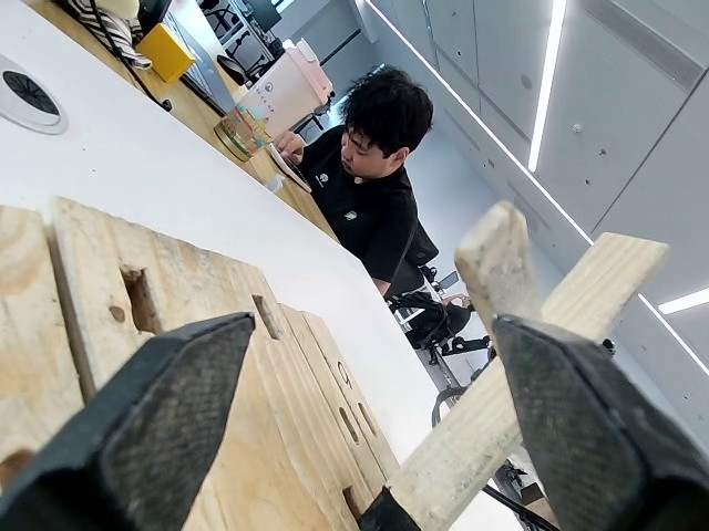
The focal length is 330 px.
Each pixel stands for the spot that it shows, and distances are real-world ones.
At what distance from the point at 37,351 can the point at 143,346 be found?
0.069 metres

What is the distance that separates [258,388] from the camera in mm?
172

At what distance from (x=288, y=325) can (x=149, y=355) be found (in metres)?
0.181

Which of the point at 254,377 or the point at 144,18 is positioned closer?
the point at 254,377

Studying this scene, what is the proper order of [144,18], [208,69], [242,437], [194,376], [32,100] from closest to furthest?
1. [194,376]
2. [242,437]
3. [32,100]
4. [144,18]
5. [208,69]

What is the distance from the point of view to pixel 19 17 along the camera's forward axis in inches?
9.05

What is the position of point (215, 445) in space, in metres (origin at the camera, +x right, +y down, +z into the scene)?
(-0.036, 0.037, 0.081)

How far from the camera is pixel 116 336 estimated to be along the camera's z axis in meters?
0.122

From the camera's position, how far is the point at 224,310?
187mm

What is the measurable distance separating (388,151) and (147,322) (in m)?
0.805

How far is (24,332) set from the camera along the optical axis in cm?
10.3

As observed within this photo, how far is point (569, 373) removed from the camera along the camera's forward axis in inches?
2.53

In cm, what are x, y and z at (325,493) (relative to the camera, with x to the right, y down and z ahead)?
(-2.0, 10.3, 17.1)

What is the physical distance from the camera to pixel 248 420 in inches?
6.02

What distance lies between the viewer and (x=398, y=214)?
3.054ft

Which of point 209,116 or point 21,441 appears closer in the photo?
point 21,441

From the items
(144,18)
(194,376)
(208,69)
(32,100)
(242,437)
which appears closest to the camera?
(194,376)

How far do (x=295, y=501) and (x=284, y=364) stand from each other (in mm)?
77

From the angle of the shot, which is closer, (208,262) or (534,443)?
(534,443)

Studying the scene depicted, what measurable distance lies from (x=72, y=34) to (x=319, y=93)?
1.011 feet

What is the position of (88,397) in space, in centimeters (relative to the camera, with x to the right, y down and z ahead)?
(-8.8, 3.4, 10.7)

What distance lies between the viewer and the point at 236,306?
20.0cm

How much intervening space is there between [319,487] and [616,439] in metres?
0.151
